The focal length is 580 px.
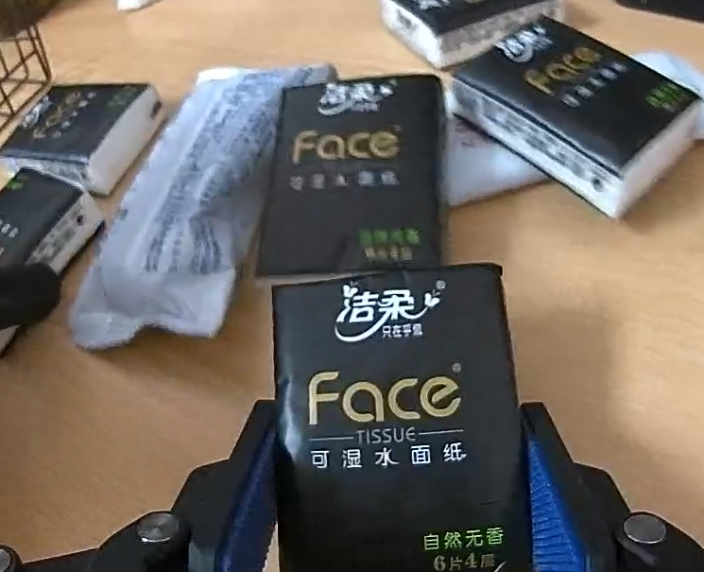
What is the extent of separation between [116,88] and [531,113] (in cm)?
16.5

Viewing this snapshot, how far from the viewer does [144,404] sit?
15.1 centimetres

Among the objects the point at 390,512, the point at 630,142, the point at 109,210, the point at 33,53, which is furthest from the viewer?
the point at 33,53

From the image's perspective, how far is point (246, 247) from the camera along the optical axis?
6.07 inches

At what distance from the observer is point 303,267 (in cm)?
14.3

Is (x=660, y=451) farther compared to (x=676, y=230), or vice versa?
(x=676, y=230)

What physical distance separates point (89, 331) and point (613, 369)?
0.145 meters

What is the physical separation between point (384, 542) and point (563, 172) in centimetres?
10.8

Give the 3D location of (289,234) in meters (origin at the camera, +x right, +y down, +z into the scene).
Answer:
(-0.016, -0.013, 0.147)

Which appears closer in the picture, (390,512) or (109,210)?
(390,512)

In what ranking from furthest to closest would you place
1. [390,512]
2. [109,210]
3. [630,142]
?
[109,210] → [630,142] → [390,512]

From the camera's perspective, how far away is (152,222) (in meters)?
0.160

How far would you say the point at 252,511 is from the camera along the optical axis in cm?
8.8

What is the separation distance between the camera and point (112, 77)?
0.871 ft

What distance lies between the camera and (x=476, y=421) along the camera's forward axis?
0.335ft

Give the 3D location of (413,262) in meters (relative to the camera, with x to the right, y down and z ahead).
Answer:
(0.014, -0.006, 0.136)

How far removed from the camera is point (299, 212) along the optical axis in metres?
0.149

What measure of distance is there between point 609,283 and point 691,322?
0.083ft

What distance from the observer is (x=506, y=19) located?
20.8cm

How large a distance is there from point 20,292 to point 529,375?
150 mm

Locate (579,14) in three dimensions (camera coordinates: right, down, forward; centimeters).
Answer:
(10.2, -12.3, 22.9)

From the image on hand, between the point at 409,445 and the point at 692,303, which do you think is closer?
the point at 409,445
